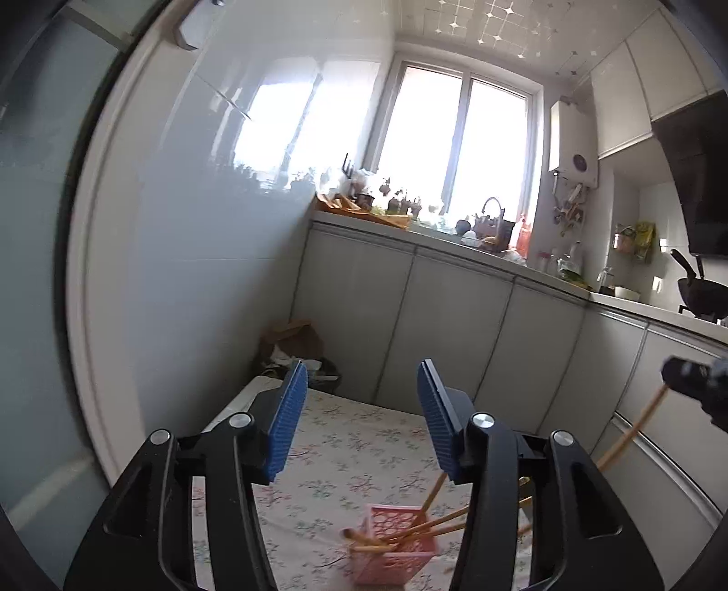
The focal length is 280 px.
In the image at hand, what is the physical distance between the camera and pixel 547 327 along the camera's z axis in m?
0.944

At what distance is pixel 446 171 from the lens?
1529 millimetres

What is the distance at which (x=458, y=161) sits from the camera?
1.511m

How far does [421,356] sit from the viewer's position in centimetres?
101.3

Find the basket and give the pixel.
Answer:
(393,543)

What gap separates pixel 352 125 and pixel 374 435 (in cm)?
123.1

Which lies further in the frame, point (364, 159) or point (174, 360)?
point (364, 159)

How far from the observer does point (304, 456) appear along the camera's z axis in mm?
418

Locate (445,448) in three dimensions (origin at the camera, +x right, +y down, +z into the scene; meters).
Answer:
(0.025, 0.046, 0.074)

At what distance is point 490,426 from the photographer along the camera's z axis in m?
0.070

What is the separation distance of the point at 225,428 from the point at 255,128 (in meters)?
0.590

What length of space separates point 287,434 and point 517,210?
70.76 inches

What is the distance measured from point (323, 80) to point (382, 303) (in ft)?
2.591

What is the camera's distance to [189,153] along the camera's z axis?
325 mm

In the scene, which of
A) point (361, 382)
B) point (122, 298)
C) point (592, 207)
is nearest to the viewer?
point (122, 298)

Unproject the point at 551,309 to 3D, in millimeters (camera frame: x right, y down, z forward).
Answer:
(740, 43, 933)

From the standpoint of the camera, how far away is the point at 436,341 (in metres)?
0.999

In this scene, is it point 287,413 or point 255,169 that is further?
point 255,169
